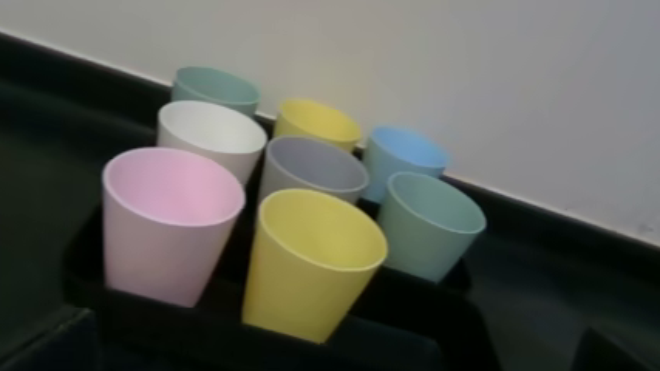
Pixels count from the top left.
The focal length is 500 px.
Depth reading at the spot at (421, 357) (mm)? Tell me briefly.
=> Roughly 348 mm.
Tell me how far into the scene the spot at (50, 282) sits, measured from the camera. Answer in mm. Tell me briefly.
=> Somewhere near 294 mm.
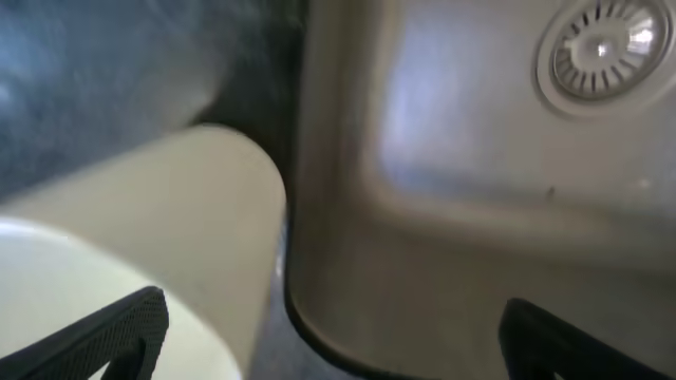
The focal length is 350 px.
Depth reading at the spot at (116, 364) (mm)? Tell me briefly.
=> Roughly 79 mm.
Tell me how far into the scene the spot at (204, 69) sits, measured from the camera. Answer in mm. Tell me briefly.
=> Somewhere near 129 mm.
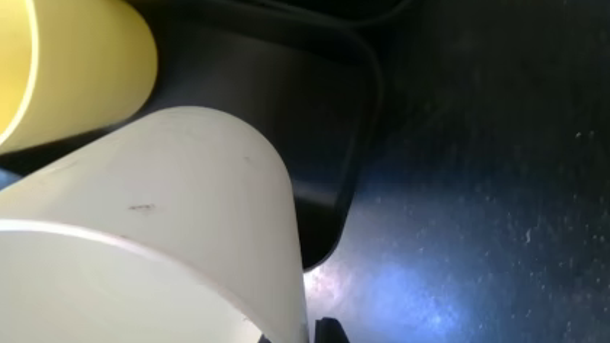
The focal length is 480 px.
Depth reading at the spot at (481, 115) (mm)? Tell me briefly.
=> Roughly 177 mm.
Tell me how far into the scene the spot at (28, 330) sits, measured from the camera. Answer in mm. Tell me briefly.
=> Somewhere near 104 mm.
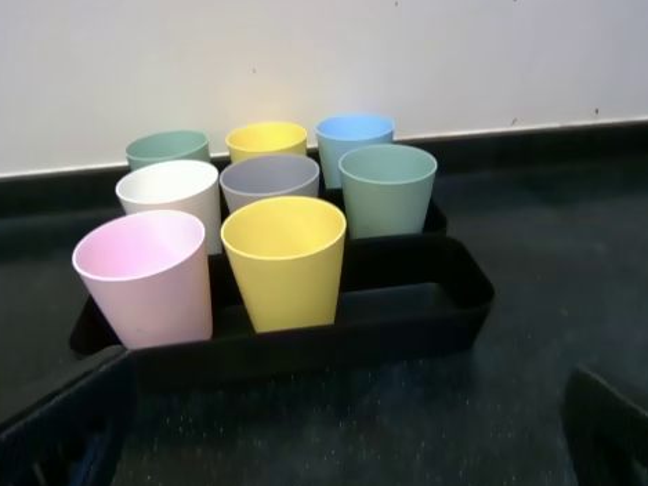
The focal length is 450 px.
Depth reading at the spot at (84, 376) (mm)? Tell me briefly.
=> Roughly 81 mm.
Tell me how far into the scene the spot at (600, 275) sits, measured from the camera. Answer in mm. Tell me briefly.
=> Somewhere near 353 mm.
